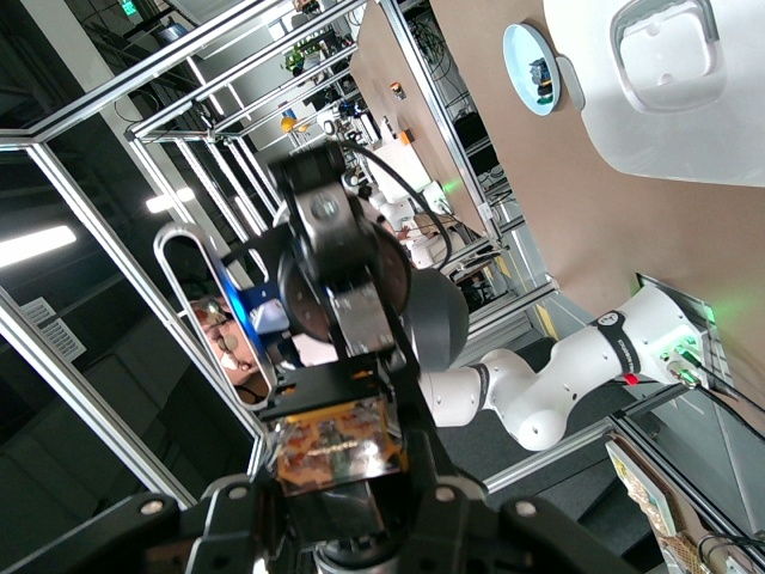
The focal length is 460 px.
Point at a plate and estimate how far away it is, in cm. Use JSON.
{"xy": [524, 47], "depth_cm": 89.2}
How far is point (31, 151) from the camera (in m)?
1.223
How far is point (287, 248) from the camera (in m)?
0.217
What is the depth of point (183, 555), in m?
0.103
